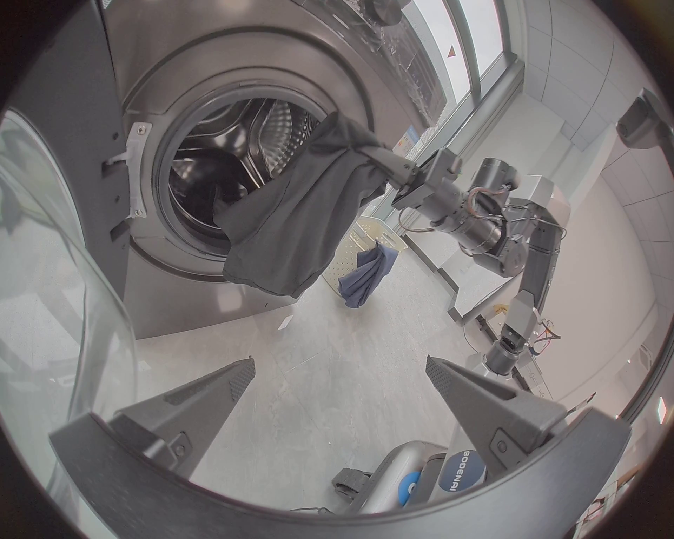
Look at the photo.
[request] How far is the blue garment at (365, 273) to the black garment at (301, 204)? Give it in centimeters.
[reply] ~60.3 centimetres
[request] How far is pixel (235, 177) from where the picture was taken? Give it in centimeters.
[reply] ~46.5 centimetres
[request] Which is nearest the camera out of the black garment at (301, 204) and the blue garment at (365, 273)?
[reply] The black garment
[request] Which object lies further away from the lens, pixel (345, 287) or pixel (453, 254)?
[reply] Pixel (453, 254)
[request] How far from the camera would you say pixel (283, 132) is? Give it in centimeters.
[reply] ~44.7 centimetres
[request] Could you check which is nearer to the camera, pixel (310, 199) or pixel (353, 389)?
[reply] Pixel (310, 199)
[request] Tell me the distance between pixel (283, 132) and pixel (310, 199). Give it in centimeters.
[reply] ~43.0 centimetres
[request] Based on this photo, what's the distance between pixel (235, 177) and pixel (453, 254)? Give it in centimeters.
[reply] ~245.7 centimetres
